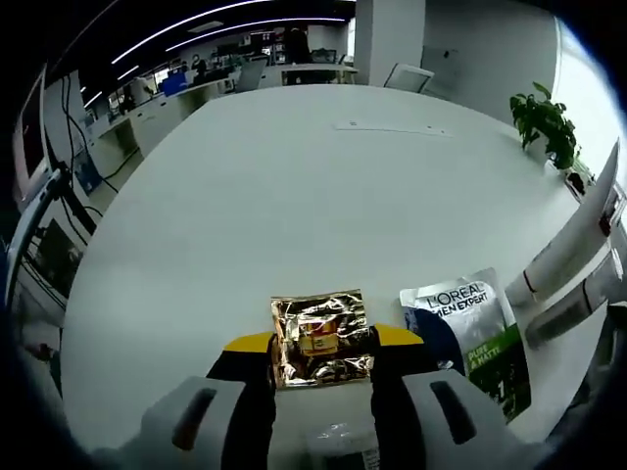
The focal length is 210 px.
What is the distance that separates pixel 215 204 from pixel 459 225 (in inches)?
11.16

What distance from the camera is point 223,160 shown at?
287mm

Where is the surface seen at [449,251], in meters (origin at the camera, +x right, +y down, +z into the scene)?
(0.128, 0.016, 0.174)

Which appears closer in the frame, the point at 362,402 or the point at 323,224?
the point at 362,402

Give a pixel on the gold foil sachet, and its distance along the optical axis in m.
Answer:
[321,338], 0.116 m

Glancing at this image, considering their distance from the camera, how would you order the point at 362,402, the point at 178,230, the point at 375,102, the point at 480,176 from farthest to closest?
the point at 375,102
the point at 480,176
the point at 178,230
the point at 362,402

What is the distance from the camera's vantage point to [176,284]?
5.98 inches

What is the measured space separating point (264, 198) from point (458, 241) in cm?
21.7

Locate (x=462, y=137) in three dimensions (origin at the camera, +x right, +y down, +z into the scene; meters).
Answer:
(0.370, -0.249, 0.393)

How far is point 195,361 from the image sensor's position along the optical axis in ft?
0.36

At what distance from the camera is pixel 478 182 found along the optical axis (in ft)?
0.84

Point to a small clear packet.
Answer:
(340, 446)

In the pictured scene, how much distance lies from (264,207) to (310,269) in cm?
9.1

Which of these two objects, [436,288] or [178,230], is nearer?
[436,288]

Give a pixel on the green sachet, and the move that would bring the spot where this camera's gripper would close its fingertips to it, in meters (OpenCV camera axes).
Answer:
(477, 334), offset (0.129, 0.029, -0.010)

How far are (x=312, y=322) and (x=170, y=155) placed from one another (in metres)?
0.43

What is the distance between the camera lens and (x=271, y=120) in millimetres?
398

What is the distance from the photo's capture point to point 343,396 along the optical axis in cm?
10.2

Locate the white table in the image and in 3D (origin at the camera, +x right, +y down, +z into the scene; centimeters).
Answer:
(256, 186), at (-7.5, -5.8, 23.8)

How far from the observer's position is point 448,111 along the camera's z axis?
0.59m

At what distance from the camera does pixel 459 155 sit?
1.042 ft
